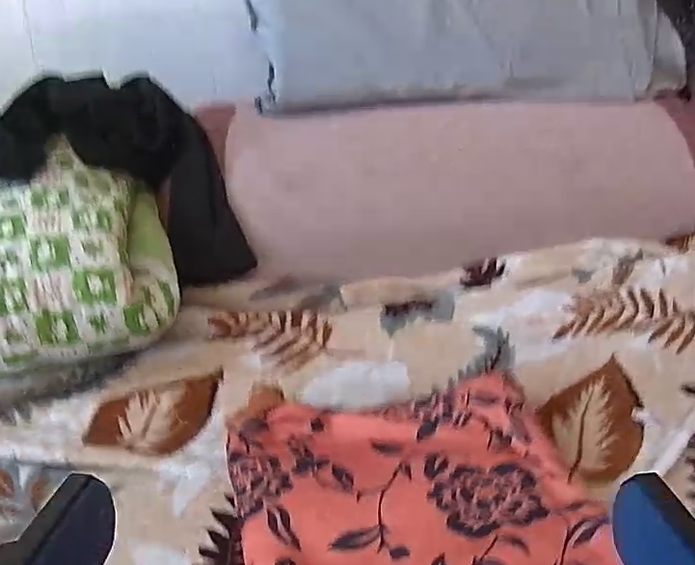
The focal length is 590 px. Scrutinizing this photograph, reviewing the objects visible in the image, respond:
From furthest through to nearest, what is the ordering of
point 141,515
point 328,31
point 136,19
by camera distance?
point 136,19 > point 328,31 > point 141,515

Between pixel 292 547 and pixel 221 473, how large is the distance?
144mm

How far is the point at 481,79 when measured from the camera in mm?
757

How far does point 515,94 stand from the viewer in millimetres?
764

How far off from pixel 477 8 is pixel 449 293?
1.298 ft

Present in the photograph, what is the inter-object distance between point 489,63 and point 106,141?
1.662ft

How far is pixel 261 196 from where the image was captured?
68.7 cm

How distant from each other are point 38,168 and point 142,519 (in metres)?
0.43

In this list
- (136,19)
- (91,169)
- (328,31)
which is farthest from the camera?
(136,19)

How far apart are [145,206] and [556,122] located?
0.54 meters

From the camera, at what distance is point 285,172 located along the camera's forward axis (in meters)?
0.70

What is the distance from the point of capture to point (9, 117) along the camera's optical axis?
0.62m

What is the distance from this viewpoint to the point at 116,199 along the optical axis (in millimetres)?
632

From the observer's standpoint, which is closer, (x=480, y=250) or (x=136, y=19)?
(x=480, y=250)

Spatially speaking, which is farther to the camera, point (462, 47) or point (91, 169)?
point (462, 47)

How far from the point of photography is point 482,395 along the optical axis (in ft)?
1.51

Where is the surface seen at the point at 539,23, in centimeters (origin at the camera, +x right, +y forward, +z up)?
(26.5, 74.0, 36.4)

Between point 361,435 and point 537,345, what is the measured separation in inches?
9.29

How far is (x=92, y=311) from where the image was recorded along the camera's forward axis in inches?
21.50

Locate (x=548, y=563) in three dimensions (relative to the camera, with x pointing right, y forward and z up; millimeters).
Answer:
(120, 311, -167)

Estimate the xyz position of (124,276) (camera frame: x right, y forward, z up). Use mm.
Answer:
(-222, 562, 8)

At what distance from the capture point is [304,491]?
377mm

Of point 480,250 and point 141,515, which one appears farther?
point 480,250
